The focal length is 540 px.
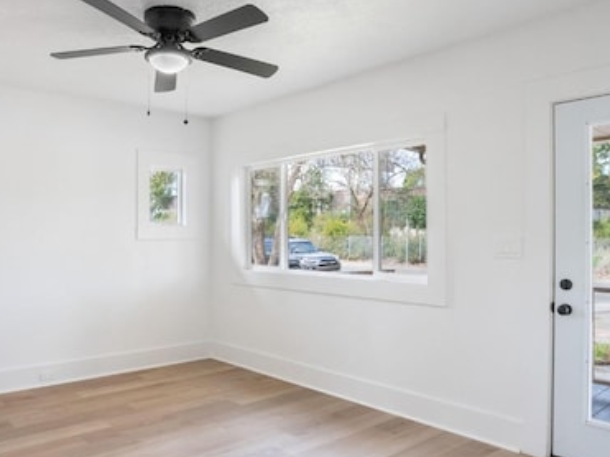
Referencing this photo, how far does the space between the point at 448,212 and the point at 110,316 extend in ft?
10.4

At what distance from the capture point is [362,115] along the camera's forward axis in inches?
171

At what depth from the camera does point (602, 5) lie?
10.4 feet

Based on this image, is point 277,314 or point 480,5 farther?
point 277,314

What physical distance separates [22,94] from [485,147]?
3706 millimetres

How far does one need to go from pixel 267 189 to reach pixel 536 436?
3130 millimetres

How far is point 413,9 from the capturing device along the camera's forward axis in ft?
10.3

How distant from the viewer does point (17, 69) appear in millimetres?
3891

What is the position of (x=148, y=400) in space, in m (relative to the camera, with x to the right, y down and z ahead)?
(-1.25, 1.38, 4.18)

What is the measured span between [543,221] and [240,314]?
3.06 metres

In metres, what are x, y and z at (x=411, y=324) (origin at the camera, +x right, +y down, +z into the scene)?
(0.76, 0.70, 4.02)

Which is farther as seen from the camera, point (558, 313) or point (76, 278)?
point (76, 278)

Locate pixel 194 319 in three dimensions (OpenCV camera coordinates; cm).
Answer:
(-118, 98, 564)

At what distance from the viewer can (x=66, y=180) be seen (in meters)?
4.69

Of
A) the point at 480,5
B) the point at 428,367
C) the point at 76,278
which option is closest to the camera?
the point at 480,5

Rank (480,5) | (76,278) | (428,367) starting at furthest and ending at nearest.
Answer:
(76,278)
(428,367)
(480,5)

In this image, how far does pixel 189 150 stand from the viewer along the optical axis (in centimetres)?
561

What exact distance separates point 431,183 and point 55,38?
2.69m

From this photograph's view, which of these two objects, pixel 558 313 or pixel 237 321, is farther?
pixel 237 321

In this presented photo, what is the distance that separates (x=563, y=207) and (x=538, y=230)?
0.61ft

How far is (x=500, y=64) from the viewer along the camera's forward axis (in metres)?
3.56

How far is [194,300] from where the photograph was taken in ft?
18.5

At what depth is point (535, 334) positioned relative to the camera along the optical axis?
3.39 m
